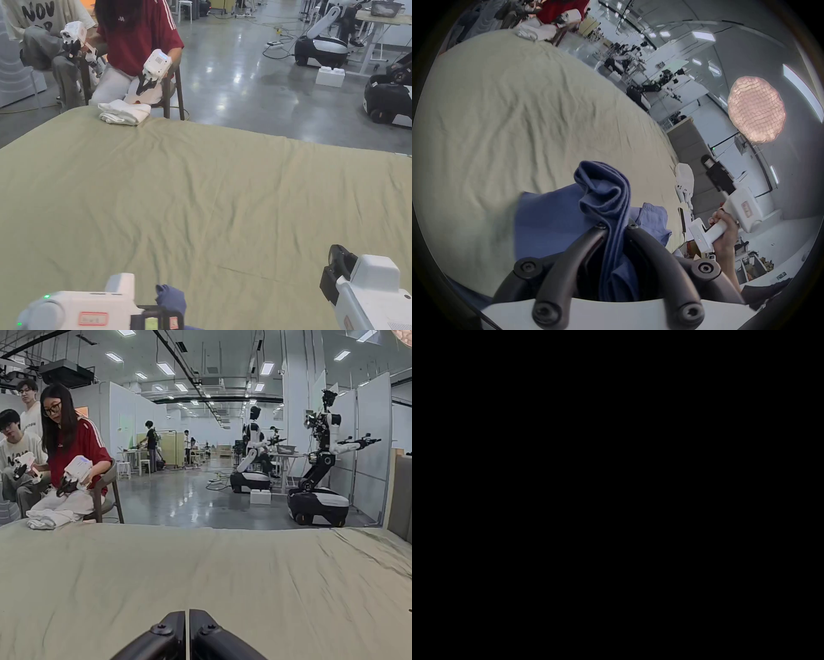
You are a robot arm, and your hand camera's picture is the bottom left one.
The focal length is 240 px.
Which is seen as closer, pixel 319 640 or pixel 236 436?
pixel 319 640

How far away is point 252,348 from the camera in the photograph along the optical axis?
6.396m

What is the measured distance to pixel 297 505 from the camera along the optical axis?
2.491 meters

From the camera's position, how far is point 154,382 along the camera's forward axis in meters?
7.563

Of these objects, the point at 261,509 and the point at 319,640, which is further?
the point at 261,509

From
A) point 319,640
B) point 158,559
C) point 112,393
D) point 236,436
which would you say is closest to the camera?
point 319,640

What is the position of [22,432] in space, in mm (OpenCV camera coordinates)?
(-1589, -580, 1612)

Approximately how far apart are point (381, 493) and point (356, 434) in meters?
1.106

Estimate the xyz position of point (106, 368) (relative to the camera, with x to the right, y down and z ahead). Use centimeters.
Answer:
(-329.5, -433.1, 685.9)

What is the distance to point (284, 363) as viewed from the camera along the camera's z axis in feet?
17.847

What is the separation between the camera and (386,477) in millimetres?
2163

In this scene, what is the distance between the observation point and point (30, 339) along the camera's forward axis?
16.029 feet

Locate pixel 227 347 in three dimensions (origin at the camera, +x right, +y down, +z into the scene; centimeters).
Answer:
(77.3, -484.2, 687.6)

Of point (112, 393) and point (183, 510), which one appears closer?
point (183, 510)

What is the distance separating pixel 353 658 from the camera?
0.301m

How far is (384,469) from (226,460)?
5371 millimetres

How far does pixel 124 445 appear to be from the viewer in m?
6.697

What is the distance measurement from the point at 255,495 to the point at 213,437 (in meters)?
4.476

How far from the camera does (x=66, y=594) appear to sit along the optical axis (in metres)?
0.482

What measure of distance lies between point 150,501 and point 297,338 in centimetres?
554.0

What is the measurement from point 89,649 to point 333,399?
116.77 inches

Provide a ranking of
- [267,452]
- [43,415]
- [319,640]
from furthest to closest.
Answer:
[267,452], [43,415], [319,640]

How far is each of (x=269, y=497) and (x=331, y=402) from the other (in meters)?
1.585
